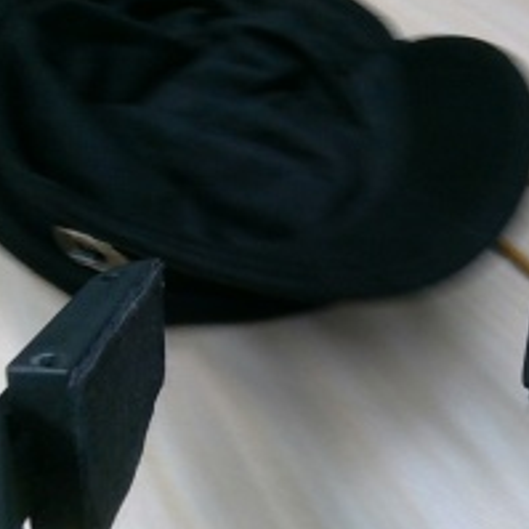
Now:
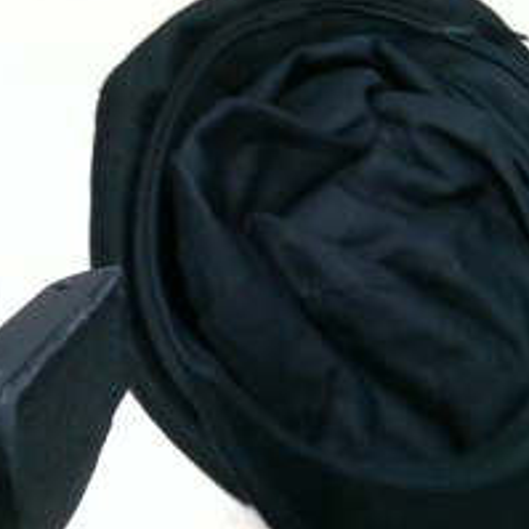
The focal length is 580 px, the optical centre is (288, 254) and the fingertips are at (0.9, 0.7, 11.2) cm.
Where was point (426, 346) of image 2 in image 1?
[259, 175]
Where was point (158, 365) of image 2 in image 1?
[11, 199]
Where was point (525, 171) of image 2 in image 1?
[334, 61]
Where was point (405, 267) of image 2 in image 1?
[238, 128]
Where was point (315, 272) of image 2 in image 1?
[156, 136]
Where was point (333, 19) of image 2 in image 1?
out of view
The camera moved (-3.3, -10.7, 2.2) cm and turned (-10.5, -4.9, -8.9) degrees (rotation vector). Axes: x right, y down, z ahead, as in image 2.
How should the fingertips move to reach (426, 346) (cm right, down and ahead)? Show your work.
In image 1: (259, 175)
Lens distortion: small
Corrected for the turn = (259, 175) rotated by (10.5, 4.9, 8.9) degrees = (330, 63)
Shift in y = 63 - 346 = -283 px
Pixels from centre = 63 - 254 = -191 px
Depth = (focal length × move down - pixels from centre × move ahead) / shift = (580 × (-10.7) - (-191) × 2.2) / (-283) = (-6206 - (-420.2)) / (-283) = -5785.8 / (-283) = 20.4 cm
Right of the camera = (x - centre x) × depth / focal length = (426 - 288) × 20.4 / 580 = 4.9 cm
Down from the camera = (y - centre y) × depth / focal length = (346 - 254) × 20.4 / 580 = 3.2 cm
Offset = (right, down, depth) - fingertips = (4.9, 3.2, 20.4) - (0.9, 0.7, 11.2) = (4.0, 2.5, 9.2) cm
Is that point where the fingertips would close? no
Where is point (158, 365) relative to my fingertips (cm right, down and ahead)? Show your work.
In image 1: (11, 199)
Lens distortion: small
Corrected for the turn = (11, 199) rotated by (10.5, 4.9, 8.9) degrees = (80, 54)
Shift in y = 54 - 365 = -311 px
Pixels from centre = 54 - 254 = -200 px
Depth = (focal length × move down - pixels from centre × move ahead) / shift = (580 × (-10.7) - (-200) × 2.2) / (-311) = (-6206 - (-440)) / (-311) = -5766 / (-311) = 18.5 cm
Right of the camera = (x - centre x) × depth / focal length = (158 - 288) × 18.5 / 580 = -4.1 cm
Down from the camera = (y - centre y) × depth / focal length = (365 - 254) × 18.5 / 580 = 3.5 cm
Offset = (right, down, depth) - fingertips = (-4.1, 3.5, 18.5) - (0.9, 0.7, 11.2) = (-5.0, 2.8, 7.3) cm
Is that point where the fingertips would close? no
